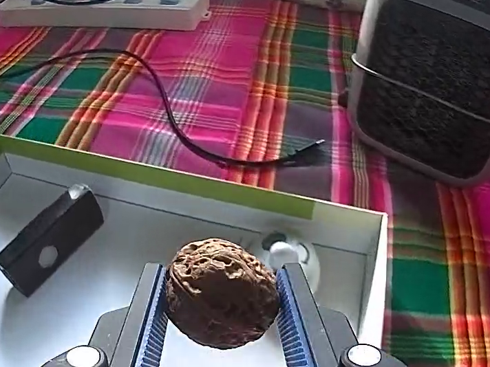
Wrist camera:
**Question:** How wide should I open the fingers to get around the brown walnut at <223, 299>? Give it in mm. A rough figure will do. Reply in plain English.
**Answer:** Close to 31 millimetres.

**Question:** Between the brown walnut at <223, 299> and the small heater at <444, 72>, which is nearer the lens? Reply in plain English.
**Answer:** I'd say the brown walnut.

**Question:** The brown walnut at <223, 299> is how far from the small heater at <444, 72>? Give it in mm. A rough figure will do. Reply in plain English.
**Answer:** Roughly 194 millimetres in a straight line.

